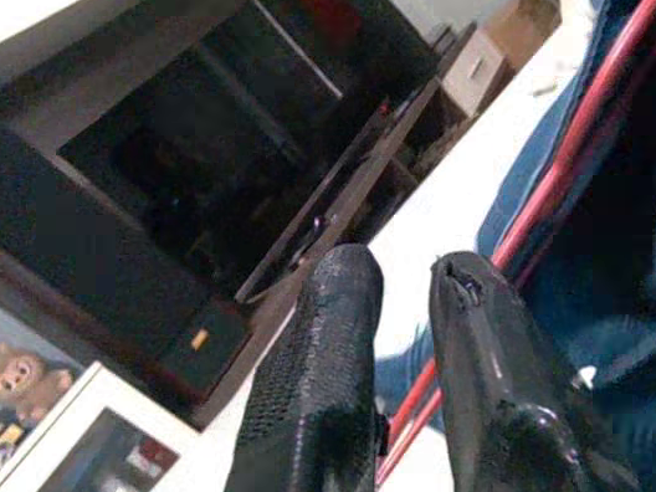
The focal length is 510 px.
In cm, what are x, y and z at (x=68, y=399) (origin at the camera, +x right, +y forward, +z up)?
(-53.3, 108.7, -31.6)

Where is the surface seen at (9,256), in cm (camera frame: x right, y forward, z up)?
(-68.1, 113.1, -2.2)

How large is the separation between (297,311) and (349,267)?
12 mm

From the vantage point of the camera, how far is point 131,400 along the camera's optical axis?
3.698ft

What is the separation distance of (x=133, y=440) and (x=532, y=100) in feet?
3.40

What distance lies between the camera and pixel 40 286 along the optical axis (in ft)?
3.86

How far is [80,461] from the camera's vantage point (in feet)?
3.53

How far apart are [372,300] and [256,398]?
24 millimetres

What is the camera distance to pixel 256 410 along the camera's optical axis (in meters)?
0.06

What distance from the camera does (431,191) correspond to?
0.76m

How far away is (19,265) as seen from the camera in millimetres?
1137

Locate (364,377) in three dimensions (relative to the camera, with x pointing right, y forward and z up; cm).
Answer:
(0.5, 6.5, -1.7)

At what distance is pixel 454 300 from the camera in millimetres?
79

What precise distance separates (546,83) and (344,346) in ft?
2.34

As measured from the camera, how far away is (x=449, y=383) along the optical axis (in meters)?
0.07

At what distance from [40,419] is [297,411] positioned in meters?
1.42

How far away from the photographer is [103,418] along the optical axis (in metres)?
1.11
